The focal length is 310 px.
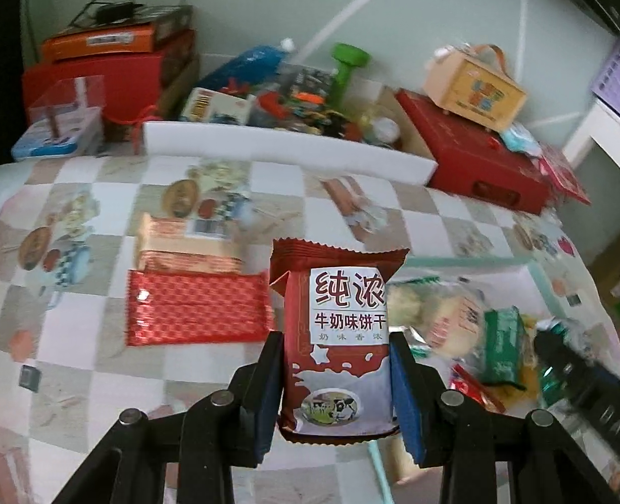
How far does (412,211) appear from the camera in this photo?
38.1 centimetres

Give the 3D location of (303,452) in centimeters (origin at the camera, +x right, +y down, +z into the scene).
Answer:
(-0.7, 14.5, 19.2)

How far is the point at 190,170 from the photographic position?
1.084ft

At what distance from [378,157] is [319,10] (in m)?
0.367

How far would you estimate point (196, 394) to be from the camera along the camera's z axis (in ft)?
0.663

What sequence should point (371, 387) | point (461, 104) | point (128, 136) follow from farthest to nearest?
point (461, 104) > point (128, 136) > point (371, 387)

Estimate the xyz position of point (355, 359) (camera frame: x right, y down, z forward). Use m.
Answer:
(0.015, 0.037, 0.101)

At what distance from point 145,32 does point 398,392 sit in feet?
1.733

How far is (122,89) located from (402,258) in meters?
0.501

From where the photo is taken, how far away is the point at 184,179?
32.0cm

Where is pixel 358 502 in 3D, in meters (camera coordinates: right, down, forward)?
(0.032, 0.184, 0.171)

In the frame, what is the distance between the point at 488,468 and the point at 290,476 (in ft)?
0.603

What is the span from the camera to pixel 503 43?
0.503 meters

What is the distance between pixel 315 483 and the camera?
178 mm

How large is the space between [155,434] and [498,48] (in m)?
0.792

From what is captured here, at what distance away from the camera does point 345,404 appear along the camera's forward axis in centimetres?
9.3

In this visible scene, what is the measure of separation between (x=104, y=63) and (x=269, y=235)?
40.7 cm

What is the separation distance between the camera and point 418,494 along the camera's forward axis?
0.586ft

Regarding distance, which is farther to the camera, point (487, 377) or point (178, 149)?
point (178, 149)

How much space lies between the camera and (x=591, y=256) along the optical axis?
4.071 feet

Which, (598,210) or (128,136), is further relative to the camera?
(598,210)

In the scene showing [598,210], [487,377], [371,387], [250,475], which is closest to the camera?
[371,387]

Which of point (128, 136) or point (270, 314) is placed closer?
point (270, 314)
